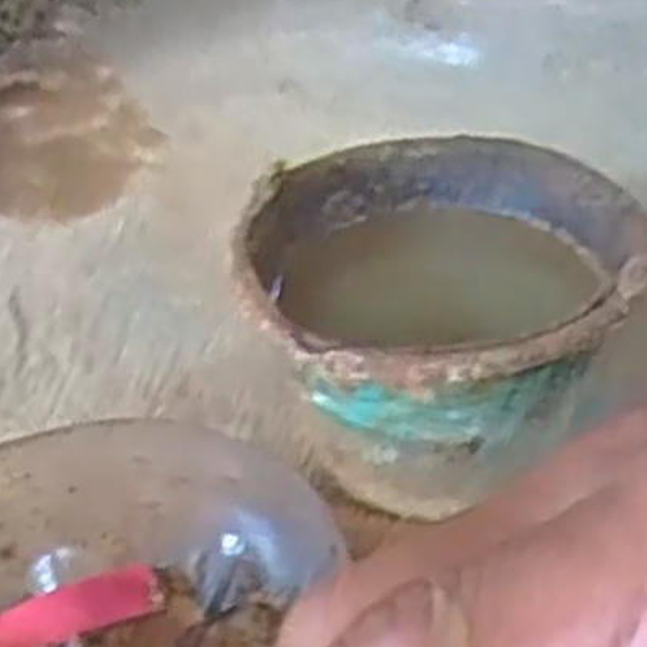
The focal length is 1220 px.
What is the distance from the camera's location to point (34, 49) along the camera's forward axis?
143.5 centimetres

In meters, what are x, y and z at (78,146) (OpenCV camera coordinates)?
(-0.243, -0.174, 1.273)

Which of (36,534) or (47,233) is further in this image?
(47,233)

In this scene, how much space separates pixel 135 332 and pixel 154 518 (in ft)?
0.929

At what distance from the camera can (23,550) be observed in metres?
0.693

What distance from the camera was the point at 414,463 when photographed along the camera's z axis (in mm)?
716

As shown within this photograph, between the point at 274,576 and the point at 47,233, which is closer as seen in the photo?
the point at 274,576

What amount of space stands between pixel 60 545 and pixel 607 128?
0.779m

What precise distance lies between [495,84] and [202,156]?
1.122ft

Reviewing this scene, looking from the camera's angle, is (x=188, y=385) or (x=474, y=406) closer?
(x=474, y=406)

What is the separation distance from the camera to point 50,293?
1010 millimetres

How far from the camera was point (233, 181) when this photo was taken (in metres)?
1.151

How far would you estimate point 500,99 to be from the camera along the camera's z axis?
4.293ft

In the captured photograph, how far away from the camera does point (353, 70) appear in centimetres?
134.1

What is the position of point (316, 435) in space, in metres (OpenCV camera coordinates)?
(-0.005, 0.076, 0.821)

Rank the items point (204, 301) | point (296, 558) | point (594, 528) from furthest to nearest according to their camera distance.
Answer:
point (204, 301)
point (296, 558)
point (594, 528)

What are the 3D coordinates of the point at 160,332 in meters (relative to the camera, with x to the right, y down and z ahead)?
(-0.124, 0.008, 0.954)

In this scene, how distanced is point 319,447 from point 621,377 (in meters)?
0.235

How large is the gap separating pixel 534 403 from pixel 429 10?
96.7 cm

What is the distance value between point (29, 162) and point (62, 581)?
24.94 inches

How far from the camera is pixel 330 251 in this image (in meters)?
0.814

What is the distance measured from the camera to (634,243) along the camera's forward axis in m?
0.723

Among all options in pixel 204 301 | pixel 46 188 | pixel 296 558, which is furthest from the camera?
pixel 46 188
